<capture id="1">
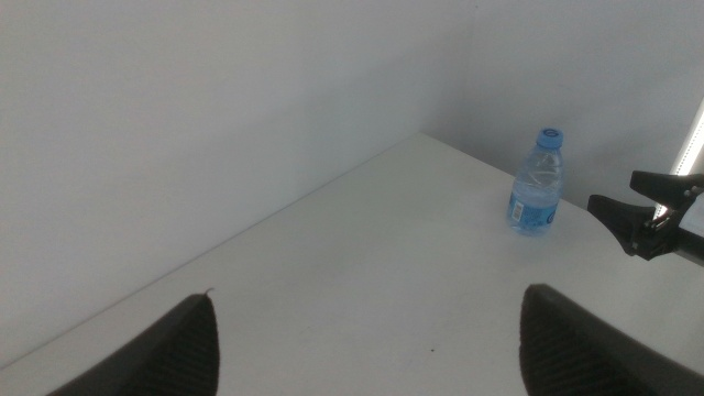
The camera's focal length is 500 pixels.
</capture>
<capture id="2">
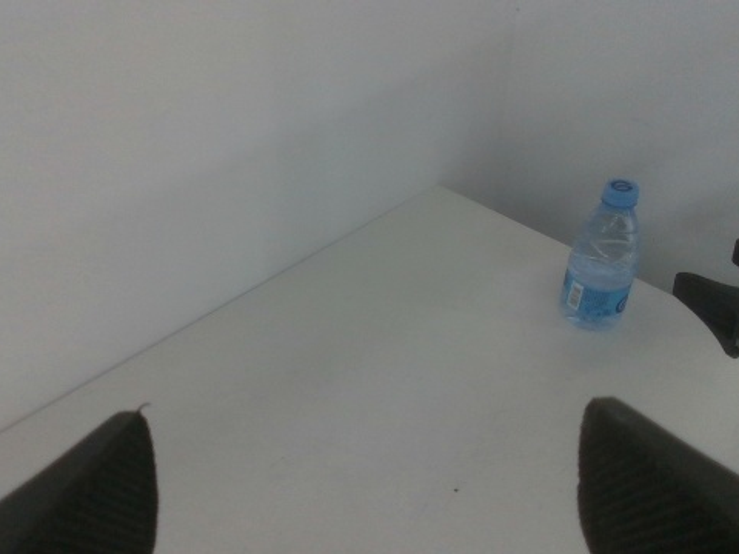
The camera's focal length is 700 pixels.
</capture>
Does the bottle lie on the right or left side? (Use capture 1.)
right
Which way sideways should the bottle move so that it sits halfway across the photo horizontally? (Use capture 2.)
left
